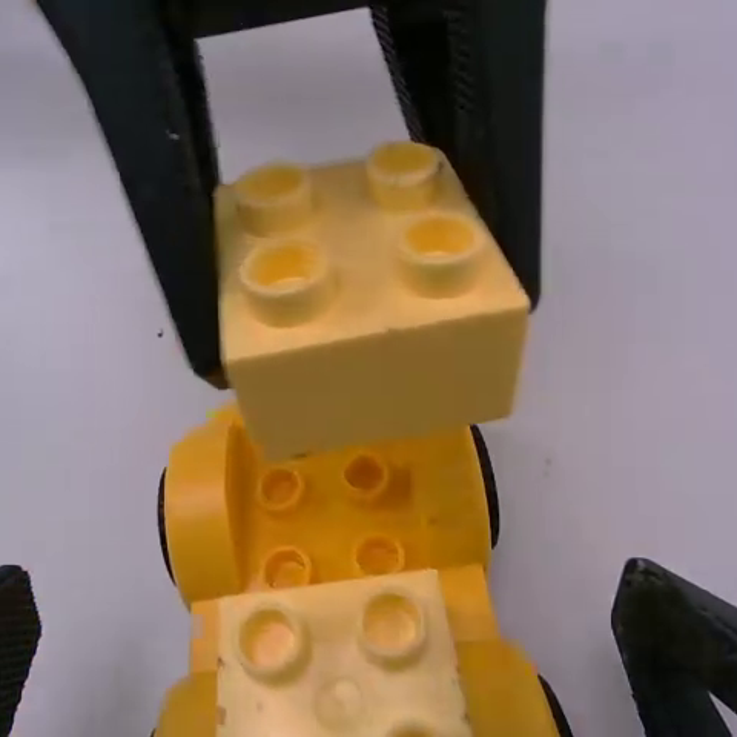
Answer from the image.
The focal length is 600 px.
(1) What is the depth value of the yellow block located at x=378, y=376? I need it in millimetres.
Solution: Approximately 65 millimetres.
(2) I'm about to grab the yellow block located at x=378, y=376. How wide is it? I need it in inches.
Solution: Approximately 1.3 inches.
